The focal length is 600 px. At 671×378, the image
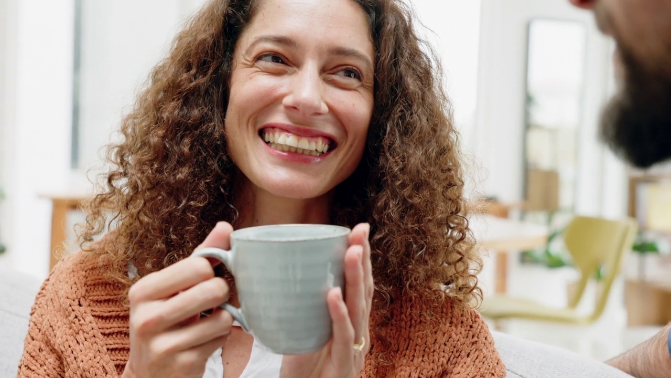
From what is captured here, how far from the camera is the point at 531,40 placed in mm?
4215

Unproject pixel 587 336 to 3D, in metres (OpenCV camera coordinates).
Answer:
(1.60, 0.94, 3.80)

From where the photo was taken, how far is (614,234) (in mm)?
2670

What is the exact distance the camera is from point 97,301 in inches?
40.2

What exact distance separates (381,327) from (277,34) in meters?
0.53

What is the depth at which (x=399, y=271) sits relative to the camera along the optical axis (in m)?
1.06

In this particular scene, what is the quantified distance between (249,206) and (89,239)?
0.30m

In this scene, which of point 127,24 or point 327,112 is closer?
point 327,112

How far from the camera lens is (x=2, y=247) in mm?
2963

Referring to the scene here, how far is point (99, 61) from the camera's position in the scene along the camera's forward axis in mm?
3752

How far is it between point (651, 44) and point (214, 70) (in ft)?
2.84

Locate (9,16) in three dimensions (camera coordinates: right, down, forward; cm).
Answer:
(-183, -97, 337)

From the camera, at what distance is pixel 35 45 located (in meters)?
3.50

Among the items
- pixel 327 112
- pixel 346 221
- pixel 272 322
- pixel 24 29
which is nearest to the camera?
pixel 272 322

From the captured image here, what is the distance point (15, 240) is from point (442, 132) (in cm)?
316

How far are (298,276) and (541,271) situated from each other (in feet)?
16.0

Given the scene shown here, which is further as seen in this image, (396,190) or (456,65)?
(456,65)

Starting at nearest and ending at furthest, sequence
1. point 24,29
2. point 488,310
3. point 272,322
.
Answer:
point 272,322 < point 488,310 < point 24,29

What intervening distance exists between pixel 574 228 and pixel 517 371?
6.74 feet

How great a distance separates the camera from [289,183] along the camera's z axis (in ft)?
3.12

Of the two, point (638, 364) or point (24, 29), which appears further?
point (24, 29)

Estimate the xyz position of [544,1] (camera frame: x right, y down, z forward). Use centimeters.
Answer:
(143, -128, 410)

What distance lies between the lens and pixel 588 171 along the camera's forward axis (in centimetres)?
427
